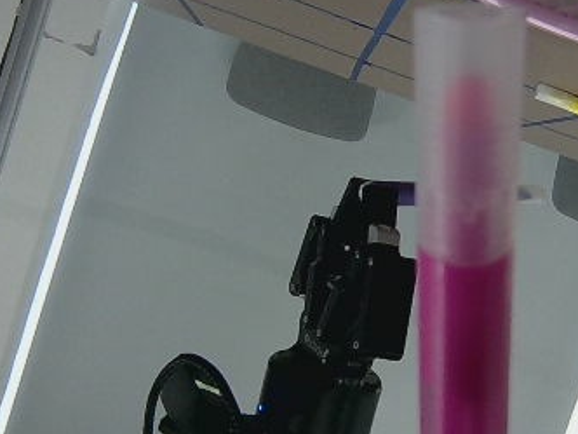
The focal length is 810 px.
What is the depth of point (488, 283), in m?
0.128
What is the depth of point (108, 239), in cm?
246.2
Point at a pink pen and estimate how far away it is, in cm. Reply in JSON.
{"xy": [467, 44], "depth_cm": 11.7}
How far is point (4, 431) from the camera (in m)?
2.500
